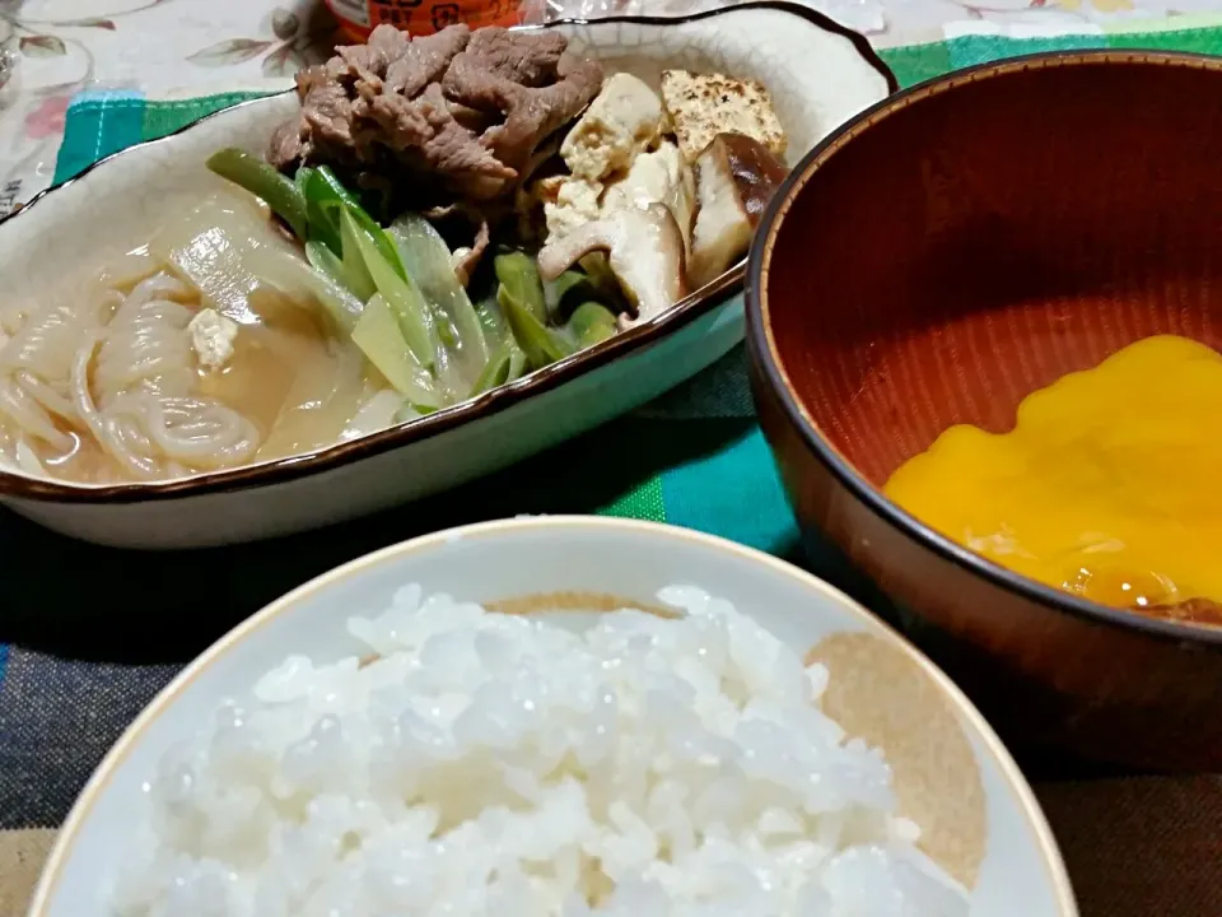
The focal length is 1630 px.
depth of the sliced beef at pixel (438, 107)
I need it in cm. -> Around 36.7 cm
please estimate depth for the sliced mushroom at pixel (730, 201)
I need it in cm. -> Around 35.1 cm
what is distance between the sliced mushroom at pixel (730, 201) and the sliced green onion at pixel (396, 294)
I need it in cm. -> Around 7.7 cm
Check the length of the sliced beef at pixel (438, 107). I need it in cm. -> Around 7.5 cm
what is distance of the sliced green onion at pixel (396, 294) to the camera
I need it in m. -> Around 0.363 m
